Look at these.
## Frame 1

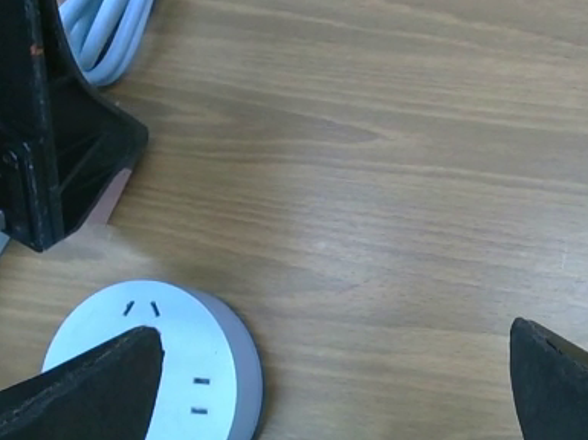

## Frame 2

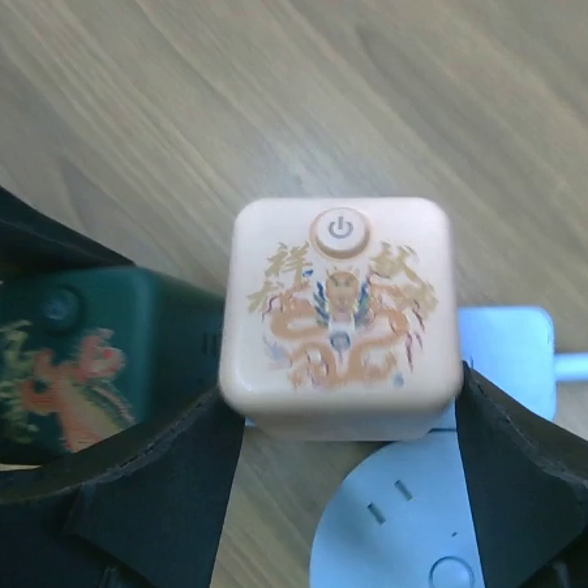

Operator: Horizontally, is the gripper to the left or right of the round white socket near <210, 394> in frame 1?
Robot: right
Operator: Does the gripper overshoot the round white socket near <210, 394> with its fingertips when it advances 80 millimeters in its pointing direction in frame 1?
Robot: yes
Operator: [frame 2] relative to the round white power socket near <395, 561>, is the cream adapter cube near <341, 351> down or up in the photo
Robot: up
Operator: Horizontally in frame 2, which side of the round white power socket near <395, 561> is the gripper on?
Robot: left
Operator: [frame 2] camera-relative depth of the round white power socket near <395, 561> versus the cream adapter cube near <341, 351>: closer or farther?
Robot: farther
